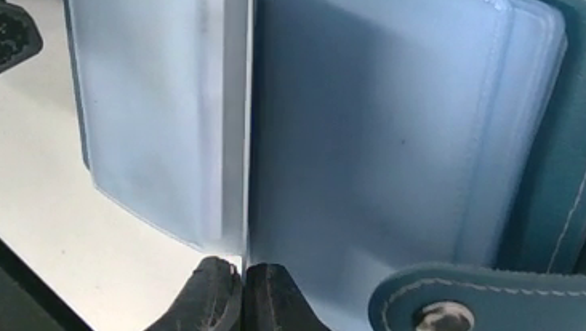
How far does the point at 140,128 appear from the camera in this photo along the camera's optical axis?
7.74 inches

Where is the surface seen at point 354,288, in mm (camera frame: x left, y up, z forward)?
(-15, -30, 168)

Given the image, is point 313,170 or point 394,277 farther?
point 313,170

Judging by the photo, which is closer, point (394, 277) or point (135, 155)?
point (394, 277)

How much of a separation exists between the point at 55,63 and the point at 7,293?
18.8 centimetres

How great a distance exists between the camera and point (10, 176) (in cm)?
30.8

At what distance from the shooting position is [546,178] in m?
0.128

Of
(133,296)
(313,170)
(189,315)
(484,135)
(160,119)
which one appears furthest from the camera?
(133,296)

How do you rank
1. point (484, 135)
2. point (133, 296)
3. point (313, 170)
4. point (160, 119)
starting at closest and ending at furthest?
1. point (484, 135)
2. point (313, 170)
3. point (160, 119)
4. point (133, 296)

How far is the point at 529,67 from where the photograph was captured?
0.119 meters

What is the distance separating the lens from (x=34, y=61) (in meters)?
0.250

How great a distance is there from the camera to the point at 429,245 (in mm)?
147

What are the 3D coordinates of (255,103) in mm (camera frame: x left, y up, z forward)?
(9, 15, 169)

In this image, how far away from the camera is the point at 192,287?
0.393 feet

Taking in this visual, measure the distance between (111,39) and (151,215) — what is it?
2.15 inches

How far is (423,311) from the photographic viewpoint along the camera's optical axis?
0.378 feet

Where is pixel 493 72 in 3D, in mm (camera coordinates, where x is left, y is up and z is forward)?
(-35, 16, 123)

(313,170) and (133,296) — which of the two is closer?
(313,170)

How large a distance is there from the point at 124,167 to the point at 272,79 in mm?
71

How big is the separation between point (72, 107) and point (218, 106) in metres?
0.094

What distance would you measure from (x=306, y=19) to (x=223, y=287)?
0.060 meters

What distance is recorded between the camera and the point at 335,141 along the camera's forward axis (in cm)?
15.4

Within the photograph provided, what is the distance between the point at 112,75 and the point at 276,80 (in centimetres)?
5.9
